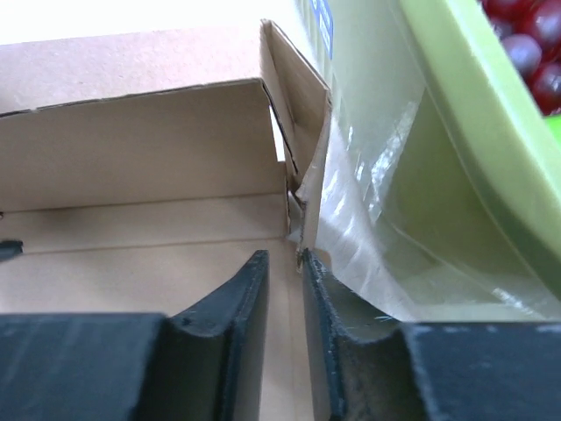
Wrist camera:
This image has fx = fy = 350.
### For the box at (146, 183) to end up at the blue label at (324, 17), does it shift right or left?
right

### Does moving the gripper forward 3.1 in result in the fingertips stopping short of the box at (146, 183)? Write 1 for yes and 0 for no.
0

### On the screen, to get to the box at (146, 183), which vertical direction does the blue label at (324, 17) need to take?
down

